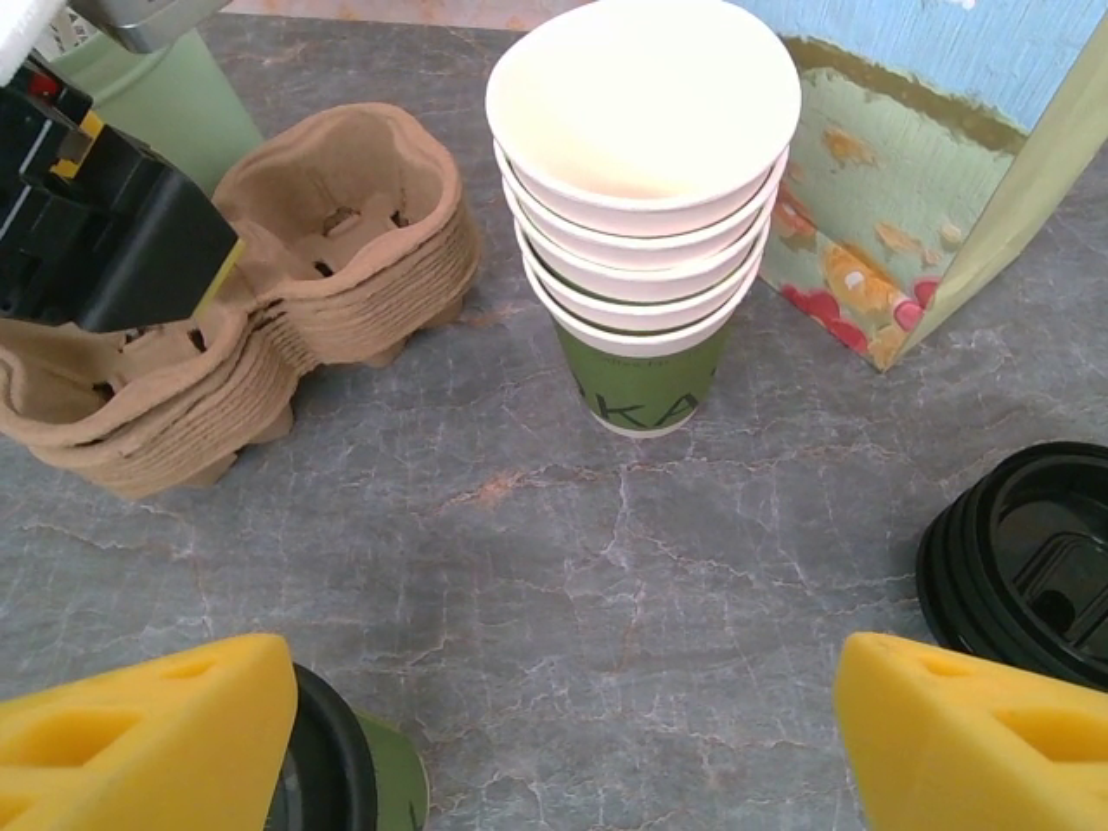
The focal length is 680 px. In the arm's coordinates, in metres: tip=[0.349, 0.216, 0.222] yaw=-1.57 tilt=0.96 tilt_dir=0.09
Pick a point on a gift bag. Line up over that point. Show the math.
Gift bag: pixel (956, 116)
Spot straight below the gripper: (630, 738)
Offset right in the picture ≈ 0.120 m
Offset up in the picture ≈ 0.172 m
Picture right, in the arm's axes = (cos(yaw), sin(yaw)) = (cos(-1.57), sin(-1.57)) = (0.001, -1.000)
Picture up, in the arm's axes = (-sin(yaw), cos(yaw)) = (1.000, 0.001)
Move = offset right · picture right + offset up · picture up = 0.120 · (0.001, -1.000) + 0.172 · (1.000, 0.001) = (0.172, -0.120) m
New position = tip + move = (0.349, 0.216) + (0.172, -0.120) = (0.521, 0.096) m
Distance to move = √(0.172² + (-0.120)²) = 0.210 m
Lined up to begin with (within 0.02 m)? 0.210 ≥ 0.02, so no
